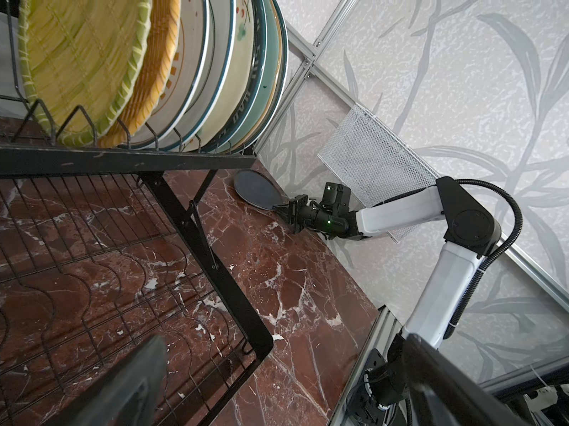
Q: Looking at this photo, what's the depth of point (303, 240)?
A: It's about 75.2cm away.
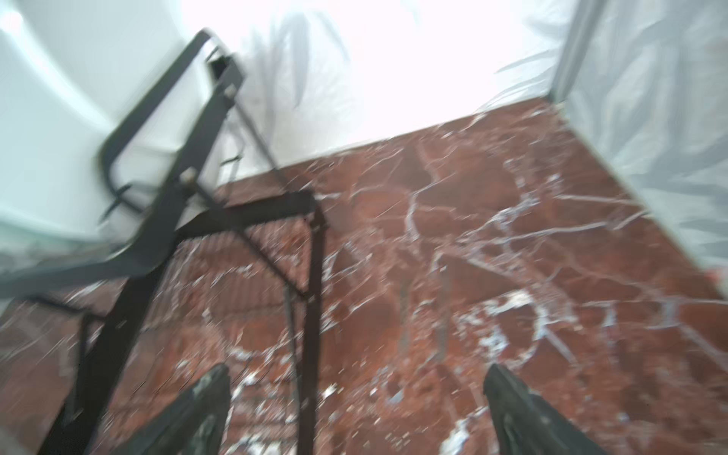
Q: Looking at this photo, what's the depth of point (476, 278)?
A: It's about 31.7cm away.
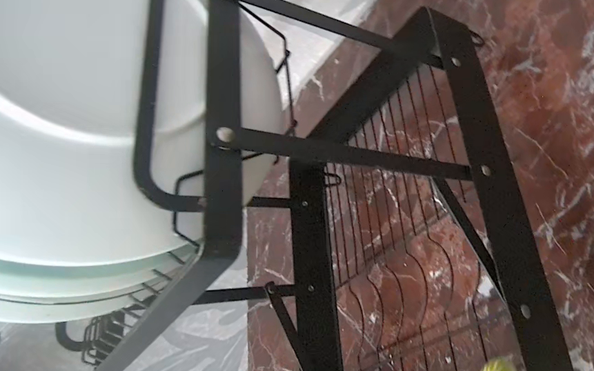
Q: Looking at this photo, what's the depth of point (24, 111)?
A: It's about 21.9cm away.
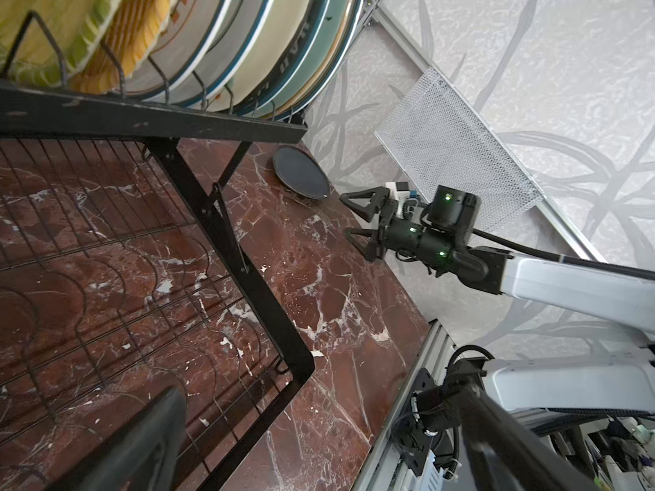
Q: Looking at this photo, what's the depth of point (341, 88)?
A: It's about 82.2cm away.
